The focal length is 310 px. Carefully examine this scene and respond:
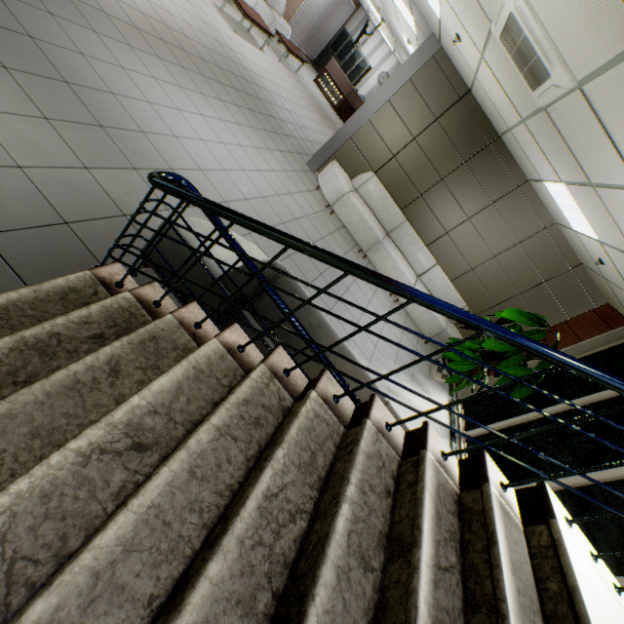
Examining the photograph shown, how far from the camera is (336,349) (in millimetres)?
2215

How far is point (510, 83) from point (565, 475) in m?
4.38

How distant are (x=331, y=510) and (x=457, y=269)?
269 inches

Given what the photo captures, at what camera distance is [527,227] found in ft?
20.7

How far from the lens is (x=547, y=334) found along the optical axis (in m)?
6.70

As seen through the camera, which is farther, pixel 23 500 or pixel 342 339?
pixel 342 339

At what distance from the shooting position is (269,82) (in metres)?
8.58

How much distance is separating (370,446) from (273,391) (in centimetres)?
60

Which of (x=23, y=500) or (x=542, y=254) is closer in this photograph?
(x=23, y=500)

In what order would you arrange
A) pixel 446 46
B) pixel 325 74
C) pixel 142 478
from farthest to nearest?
pixel 325 74, pixel 446 46, pixel 142 478

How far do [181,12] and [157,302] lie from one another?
7.47 metres

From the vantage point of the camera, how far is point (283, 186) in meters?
5.67

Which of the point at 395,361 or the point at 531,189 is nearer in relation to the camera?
the point at 395,361

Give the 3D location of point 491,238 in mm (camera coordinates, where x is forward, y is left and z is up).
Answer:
(6609, -3811, 1559)

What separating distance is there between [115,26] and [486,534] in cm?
654

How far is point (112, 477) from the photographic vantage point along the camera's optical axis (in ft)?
3.94

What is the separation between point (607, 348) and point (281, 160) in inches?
276

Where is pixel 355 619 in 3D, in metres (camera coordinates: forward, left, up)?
(1.06, -0.15, -1.05)

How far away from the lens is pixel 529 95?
3477 millimetres

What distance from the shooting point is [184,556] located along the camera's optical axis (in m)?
1.10

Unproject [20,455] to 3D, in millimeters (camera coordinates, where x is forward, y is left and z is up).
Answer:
(1176, 1097, -542)

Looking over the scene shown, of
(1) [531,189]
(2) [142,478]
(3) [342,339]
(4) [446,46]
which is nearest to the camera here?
(2) [142,478]

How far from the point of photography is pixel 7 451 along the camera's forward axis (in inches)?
45.5
